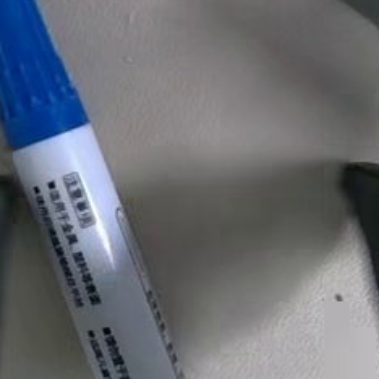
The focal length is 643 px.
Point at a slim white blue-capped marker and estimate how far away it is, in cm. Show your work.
Position in the image: (70, 258)
Opposite edges: (42, 231), (120, 202)
Size in pixels = √((120 − 42)² + (231 − 202)²) = 83 px
Actual size ≈ 1.3 cm
Depth = focal length × actual size ÷ size in pixels = 643 × 1.3 ÷ 83 = 10.1 cm
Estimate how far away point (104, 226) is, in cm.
10.0
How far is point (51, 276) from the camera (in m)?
0.11
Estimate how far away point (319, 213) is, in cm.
10.8
